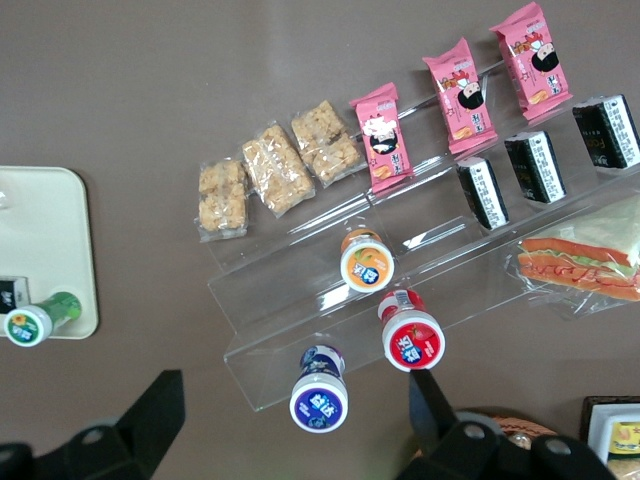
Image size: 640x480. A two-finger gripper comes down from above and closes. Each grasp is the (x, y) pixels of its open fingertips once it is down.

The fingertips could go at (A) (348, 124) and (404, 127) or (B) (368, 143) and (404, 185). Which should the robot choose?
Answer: A

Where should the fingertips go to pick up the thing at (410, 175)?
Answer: [[356, 151], [407, 138]]

